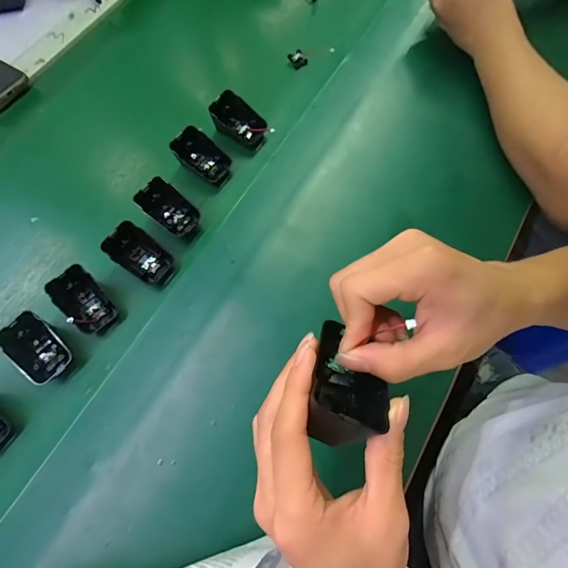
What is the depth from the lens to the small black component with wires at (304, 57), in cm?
51.0
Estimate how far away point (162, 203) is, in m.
0.40
